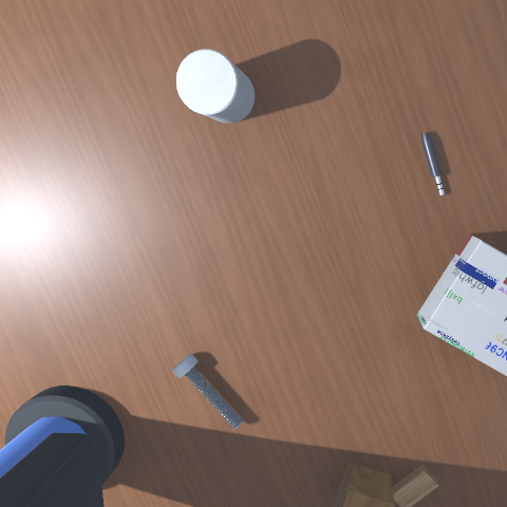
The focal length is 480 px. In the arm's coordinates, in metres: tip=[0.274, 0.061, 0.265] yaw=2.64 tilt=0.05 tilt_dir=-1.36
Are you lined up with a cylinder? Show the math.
Cylinder: pixel (214, 87)
Where the gripper would land: (339, 250)
Offset right in the image ≈ -0.076 m
Offset up in the image ≈ 0.107 m
Image right, in the arm's axes = (cos(yaw), sin(yaw)) = (cos(2.64), sin(2.64)) = (-0.877, 0.481)
Image up, in the arm's axes = (-sin(yaw), cos(yaw)) = (-0.481, -0.877)
Move = offset right × image right + offset up × image up = -0.076 × (-0.877, 0.481) + 0.107 × (-0.481, -0.877) = (0.015, -0.130) m
Goal = tip + move = (0.274, 0.061) + (0.015, -0.130) = (0.289, -0.069) m
Length of the move = √(0.015² + (-0.130)²) = 0.131 m
Lined up (within 0.02 m)? 0.131 ≥ 0.02, so no
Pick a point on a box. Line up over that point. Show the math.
Box: pixel (496, 308)
Where the gripper would land: (339, 250)
Offset right in the image ≈ 0.108 m
Offset up in the image ≈ -0.032 m
Image right, in the arm's axes = (cos(yaw), sin(yaw)) = (cos(2.64), sin(2.64)) = (-0.877, 0.481)
Image up, in the arm's axes = (-sin(yaw), cos(yaw)) = (-0.481, -0.877)
Move = offset right × image right + offset up × image up = 0.108 × (-0.877, 0.481) + (-0.032) × (-0.481, -0.877) = (-0.079, 0.080) m
Goal = tip + move = (0.274, 0.061) + (-0.079, 0.080) = (0.195, 0.141) m
Length of the move = √((-0.079)² + 0.080²) = 0.112 m
Lined up to begin with (within 0.02 m)? 0.112 ≥ 0.02, so no
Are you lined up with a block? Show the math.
Block: pixel (414, 487)
Where the gripper would land: (339, 250)
Offset right in the image ≈ 0.063 m
Offset up in the image ≈ -0.186 m
Image right, in the arm's axes = (cos(yaw), sin(yaw)) = (cos(2.64), sin(2.64)) = (-0.877, 0.481)
Image up, in the arm's axes = (-sin(yaw), cos(yaw)) = (-0.481, -0.877)
Move = offset right × image right + offset up × image up = 0.063 × (-0.877, 0.481) + (-0.186) × (-0.481, -0.877) = (0.034, 0.193) m
Goal = tip + move = (0.274, 0.061) + (0.034, 0.193) = (0.308, 0.254) m
Length of the move = √(0.034² + 0.193²) = 0.196 m
Lined up (within 0.02 m)? 0.196 ≥ 0.02, so no
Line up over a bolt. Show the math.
Bolt: pixel (207, 390)
Where the gripper would land: (339, 250)
Offset right in the image ≈ -0.100 m
Offset up in the image ≈ -0.109 m
Image right, in the arm's axes = (cos(yaw), sin(yaw)) = (cos(2.64), sin(2.64)) = (-0.877, 0.481)
Image up, in the arm's axes = (-sin(yaw), cos(yaw)) = (-0.481, -0.877)
Move = offset right × image right + offset up × image up = -0.100 × (-0.877, 0.481) + (-0.109) × (-0.481, -0.877) = (0.140, 0.047) m
Goal = tip + move = (0.274, 0.061) + (0.140, 0.047) = (0.414, 0.108) m
Length of the move = √(0.140² + 0.047²) = 0.148 m
Lined up to begin with (within 0.02 m)? 0.148 ≥ 0.02, so no
